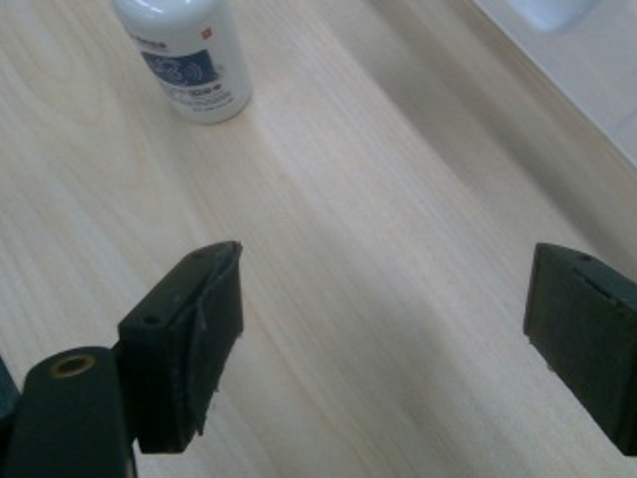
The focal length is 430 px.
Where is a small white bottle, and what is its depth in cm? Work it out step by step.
Location: (182, 30)
Edges: (150, 66), (235, 38)
Size in the image = sqrt((235 - 150)^2 + (66 - 38)^2) = 89 px
Real size: about 2.6 cm
Depth = focal length * real size / size in the image = 430 * 2.6 / 89 = 12.6 cm
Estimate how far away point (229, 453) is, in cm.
13.1
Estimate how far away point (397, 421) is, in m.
0.136
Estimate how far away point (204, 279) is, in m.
0.080
